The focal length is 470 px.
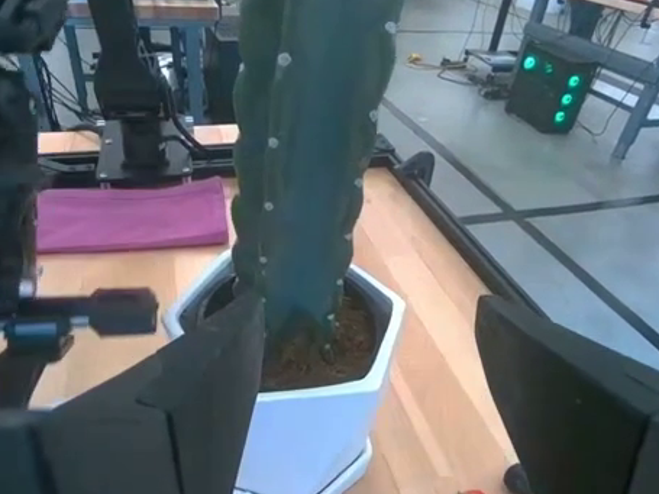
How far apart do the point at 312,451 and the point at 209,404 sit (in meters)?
0.216

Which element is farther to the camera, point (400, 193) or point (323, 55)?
point (400, 193)

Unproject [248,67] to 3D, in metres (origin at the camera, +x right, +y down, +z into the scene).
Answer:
(-0.032, -0.070, 0.183)

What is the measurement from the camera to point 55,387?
1.230 ft

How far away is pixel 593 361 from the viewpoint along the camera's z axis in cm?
7.5

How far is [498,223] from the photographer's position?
2.244m

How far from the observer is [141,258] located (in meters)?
0.508

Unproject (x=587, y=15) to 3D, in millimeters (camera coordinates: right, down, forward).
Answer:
(1628, -1464, 2983)

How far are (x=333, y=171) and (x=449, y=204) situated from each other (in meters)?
2.228

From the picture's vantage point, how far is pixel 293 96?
176mm

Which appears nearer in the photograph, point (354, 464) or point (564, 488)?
point (564, 488)

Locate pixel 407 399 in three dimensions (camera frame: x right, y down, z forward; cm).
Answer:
(6.6, 12.9, 39.9)

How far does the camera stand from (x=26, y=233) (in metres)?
0.202

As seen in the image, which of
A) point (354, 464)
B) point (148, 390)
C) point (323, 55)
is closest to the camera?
point (148, 390)

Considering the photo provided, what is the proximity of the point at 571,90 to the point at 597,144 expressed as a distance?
423mm

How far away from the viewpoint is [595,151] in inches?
120.80

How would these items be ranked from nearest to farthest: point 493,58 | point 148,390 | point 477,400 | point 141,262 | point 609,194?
point 148,390
point 477,400
point 141,262
point 609,194
point 493,58

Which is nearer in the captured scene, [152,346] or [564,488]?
[564,488]

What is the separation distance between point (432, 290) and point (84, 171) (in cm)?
45.5

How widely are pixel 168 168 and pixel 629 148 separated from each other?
10.857 feet

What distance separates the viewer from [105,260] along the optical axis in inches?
19.68

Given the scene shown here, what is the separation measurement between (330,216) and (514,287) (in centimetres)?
36.5

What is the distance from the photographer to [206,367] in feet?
0.241
